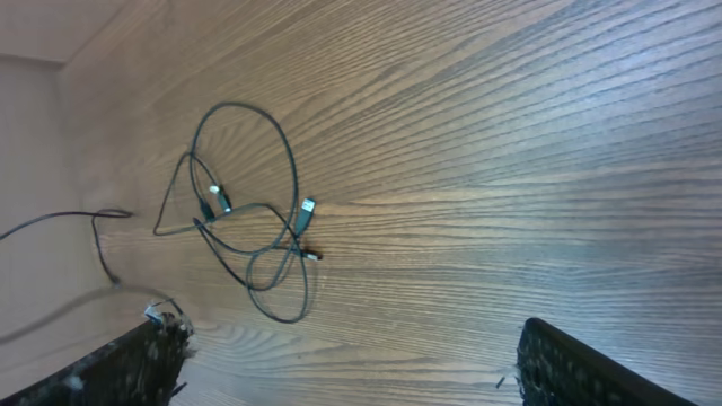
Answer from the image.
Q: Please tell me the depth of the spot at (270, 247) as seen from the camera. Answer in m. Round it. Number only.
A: 0.47
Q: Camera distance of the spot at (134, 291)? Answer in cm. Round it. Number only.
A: 73
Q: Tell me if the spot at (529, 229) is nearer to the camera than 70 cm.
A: Yes.
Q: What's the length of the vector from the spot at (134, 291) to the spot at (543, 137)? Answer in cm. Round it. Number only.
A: 78
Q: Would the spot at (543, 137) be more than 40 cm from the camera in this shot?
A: No.
